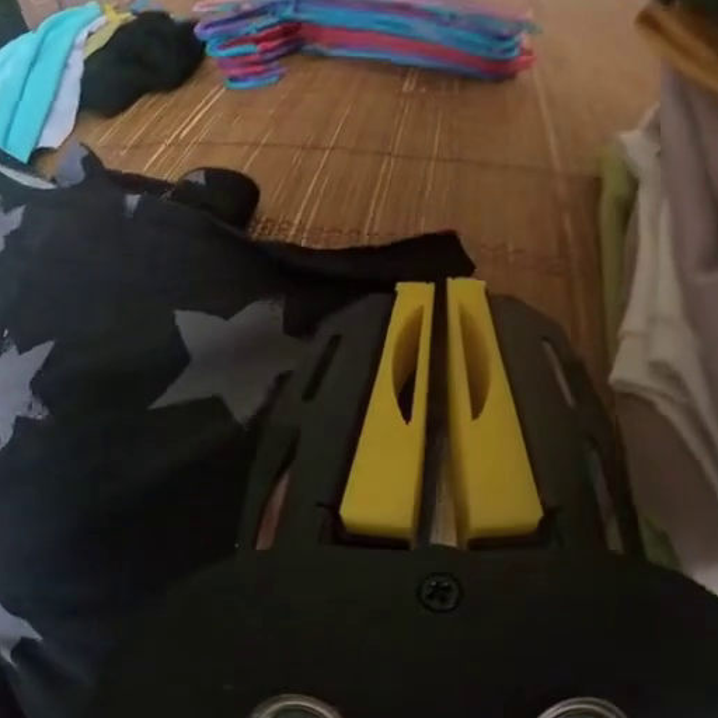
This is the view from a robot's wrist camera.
distance from camera to the point at x=602, y=372 (centimeters)	21.3
depth reading for the point at x=542, y=131 (centimeters)	31.4
direct distance the point at x=310, y=76–the point at x=506, y=82 (centimeters)	23.8
direct distance the point at x=183, y=153–the point at x=602, y=372 (centimeters)	41.6
the point at x=310, y=76 distance from viewpoint (centimeters)	39.1
the point at x=244, y=128 observed depth (centimeters)	35.3
